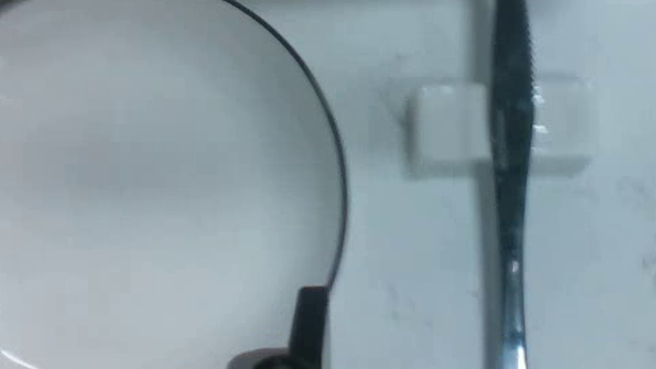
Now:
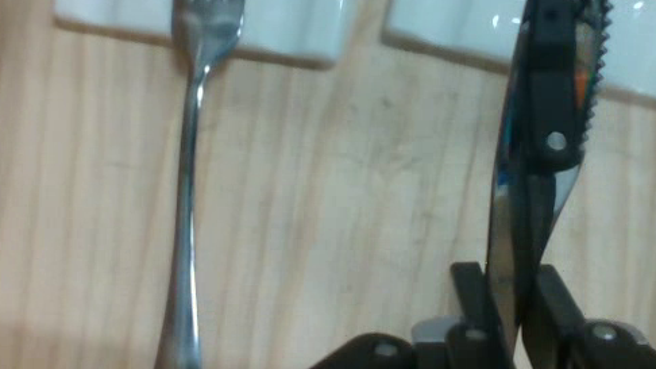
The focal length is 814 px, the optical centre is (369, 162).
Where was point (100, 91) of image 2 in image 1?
out of view
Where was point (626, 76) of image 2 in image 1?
out of view
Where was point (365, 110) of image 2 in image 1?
out of view
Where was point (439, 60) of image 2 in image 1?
out of view
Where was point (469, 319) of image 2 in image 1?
on the gripper
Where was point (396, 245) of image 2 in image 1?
out of view
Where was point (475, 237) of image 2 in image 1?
out of view
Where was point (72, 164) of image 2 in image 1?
out of view
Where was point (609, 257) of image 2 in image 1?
out of view
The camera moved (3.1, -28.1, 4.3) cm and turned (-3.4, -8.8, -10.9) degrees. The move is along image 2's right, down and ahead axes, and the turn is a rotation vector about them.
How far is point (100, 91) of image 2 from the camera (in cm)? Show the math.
In image 1: out of view, so can't triangulate
Depth ≈ 31.6 cm
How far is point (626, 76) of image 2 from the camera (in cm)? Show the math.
In image 1: out of view, so can't triangulate
Depth ≈ 28.1 cm
